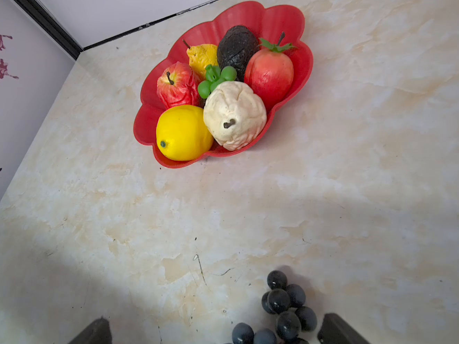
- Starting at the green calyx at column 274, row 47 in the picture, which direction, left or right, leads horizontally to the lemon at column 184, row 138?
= left
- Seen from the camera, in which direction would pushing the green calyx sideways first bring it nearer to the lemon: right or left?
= left
